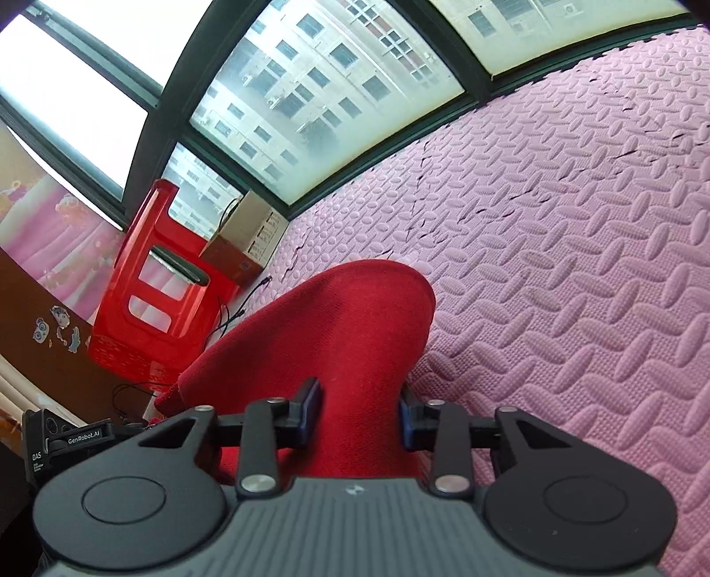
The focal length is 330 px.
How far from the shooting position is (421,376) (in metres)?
0.233

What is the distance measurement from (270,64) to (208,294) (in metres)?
0.581

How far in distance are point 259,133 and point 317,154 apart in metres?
0.151

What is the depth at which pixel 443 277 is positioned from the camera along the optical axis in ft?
0.912

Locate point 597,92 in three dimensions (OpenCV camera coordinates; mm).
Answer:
(287, -253, 244)

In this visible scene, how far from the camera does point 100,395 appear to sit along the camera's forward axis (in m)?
0.840

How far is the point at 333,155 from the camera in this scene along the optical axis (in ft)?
2.272

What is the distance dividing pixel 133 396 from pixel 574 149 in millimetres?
1270

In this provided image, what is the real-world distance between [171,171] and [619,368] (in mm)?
1092

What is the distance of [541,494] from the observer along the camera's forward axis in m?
0.048

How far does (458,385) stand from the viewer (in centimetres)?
20.5

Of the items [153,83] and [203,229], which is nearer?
[153,83]

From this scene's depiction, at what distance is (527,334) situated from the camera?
0.187m

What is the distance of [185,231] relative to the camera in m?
0.781

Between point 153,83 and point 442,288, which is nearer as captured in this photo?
point 442,288

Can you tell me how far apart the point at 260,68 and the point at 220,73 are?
105 millimetres

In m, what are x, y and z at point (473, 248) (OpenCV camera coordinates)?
(0.104, -0.051, 0.271)

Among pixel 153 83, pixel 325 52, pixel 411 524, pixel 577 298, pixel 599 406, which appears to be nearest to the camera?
pixel 411 524

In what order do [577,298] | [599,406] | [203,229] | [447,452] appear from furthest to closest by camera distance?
[203,229] → [577,298] → [599,406] → [447,452]

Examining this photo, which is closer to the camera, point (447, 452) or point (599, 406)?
point (447, 452)

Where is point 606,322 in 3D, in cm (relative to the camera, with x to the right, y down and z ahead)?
(14.5, 0.8, 14.9)

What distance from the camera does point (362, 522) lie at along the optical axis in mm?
47

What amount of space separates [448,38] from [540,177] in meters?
0.326
